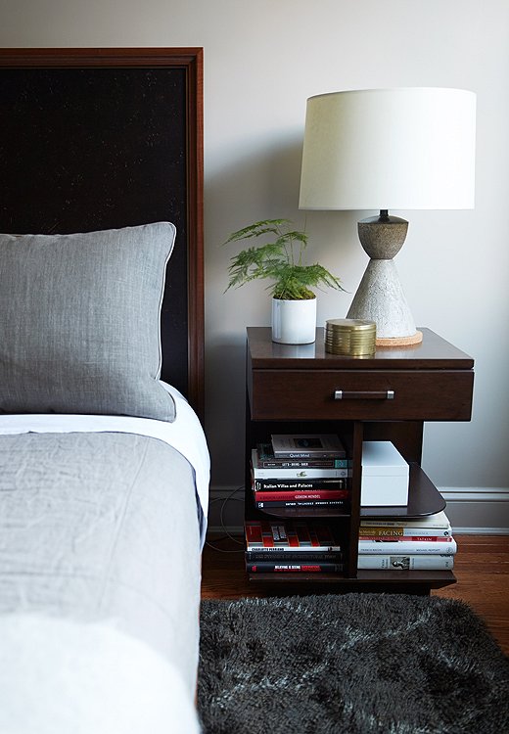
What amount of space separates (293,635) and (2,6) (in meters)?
1.93

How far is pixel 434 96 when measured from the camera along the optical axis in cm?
181

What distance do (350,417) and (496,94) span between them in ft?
3.60

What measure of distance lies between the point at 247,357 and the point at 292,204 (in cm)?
51

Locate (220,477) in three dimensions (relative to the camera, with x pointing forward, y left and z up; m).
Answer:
(2.50, 0.11, -0.37)

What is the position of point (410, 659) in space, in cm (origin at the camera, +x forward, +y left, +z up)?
(177, -37, -68)

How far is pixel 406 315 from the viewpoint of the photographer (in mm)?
2062

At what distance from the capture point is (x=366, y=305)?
6.69ft

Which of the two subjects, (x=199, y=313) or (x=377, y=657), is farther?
(x=199, y=313)

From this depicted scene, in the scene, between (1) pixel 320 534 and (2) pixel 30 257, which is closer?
(2) pixel 30 257

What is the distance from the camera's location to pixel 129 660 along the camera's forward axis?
0.86 meters

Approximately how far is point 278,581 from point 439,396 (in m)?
0.66

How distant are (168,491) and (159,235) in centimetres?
75

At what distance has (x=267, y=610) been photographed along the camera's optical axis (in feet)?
6.53

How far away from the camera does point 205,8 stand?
219cm

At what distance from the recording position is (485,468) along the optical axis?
8.21ft

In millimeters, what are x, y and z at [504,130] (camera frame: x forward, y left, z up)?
(2270, -753, 712)

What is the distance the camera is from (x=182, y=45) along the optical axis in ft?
7.25

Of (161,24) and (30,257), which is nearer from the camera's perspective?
(30,257)

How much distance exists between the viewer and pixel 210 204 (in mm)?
2309

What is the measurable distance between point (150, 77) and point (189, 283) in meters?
0.61
